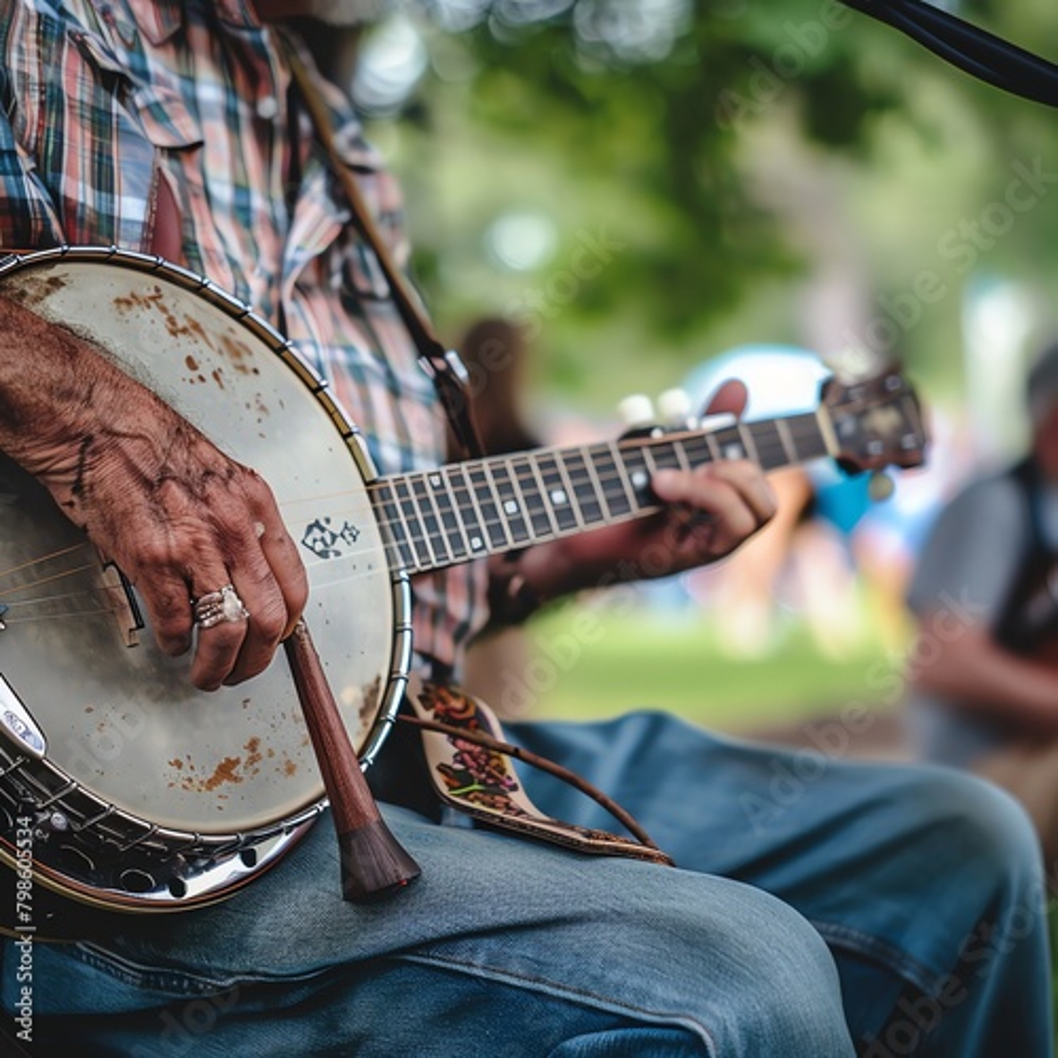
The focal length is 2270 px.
A gripper closing on the banjo neck needs an opening of about 0.06 metres.
Depth-wise, of the wooden handle and the banjo neck, the nearer is the wooden handle.
From the wooden handle at pixel (345, 786) to the banjo neck at pixel (563, 489) it is 0.34 metres.
